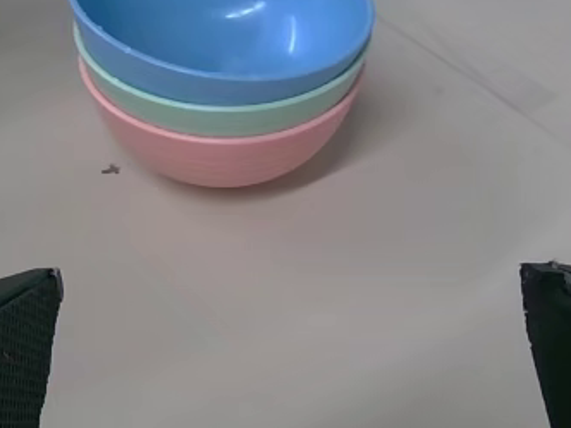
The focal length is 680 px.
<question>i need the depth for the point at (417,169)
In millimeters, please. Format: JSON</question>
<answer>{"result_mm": 346}</answer>
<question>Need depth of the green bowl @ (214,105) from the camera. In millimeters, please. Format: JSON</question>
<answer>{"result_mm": 260}</answer>
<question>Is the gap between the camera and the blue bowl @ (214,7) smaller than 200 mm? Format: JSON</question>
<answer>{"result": false}</answer>
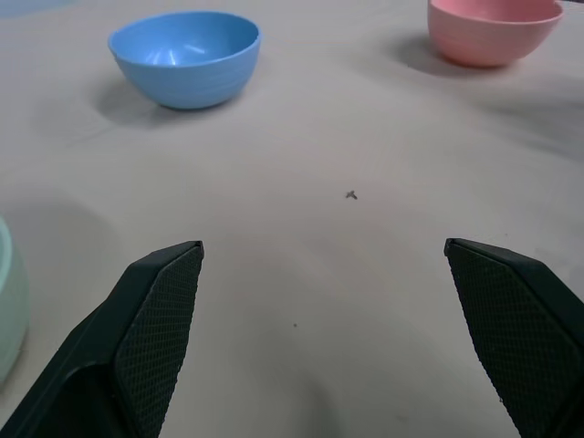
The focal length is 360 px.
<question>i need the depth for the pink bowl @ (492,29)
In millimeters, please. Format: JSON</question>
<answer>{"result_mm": 342}</answer>
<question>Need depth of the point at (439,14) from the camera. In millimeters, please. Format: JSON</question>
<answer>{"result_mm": 364}</answer>
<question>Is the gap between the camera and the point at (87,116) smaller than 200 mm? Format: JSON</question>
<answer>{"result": false}</answer>
